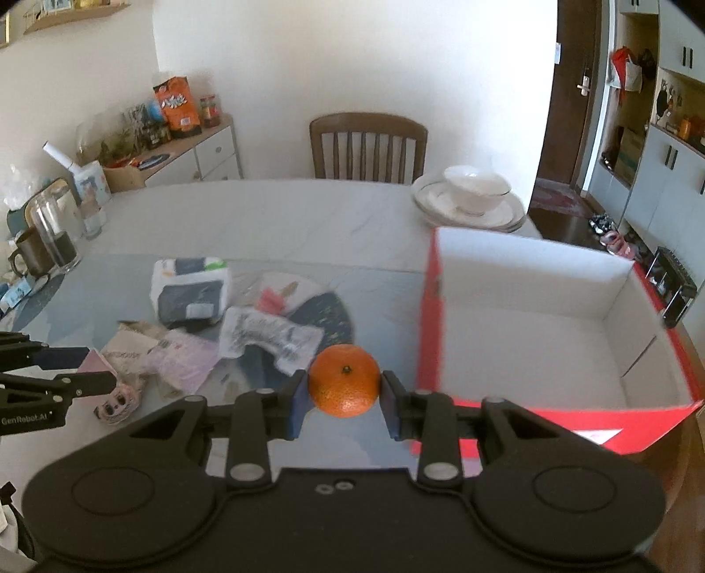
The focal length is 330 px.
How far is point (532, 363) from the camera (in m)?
0.33
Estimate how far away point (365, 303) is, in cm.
41.4
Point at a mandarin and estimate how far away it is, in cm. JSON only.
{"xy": [344, 387], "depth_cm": 12.8}
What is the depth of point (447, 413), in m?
0.08
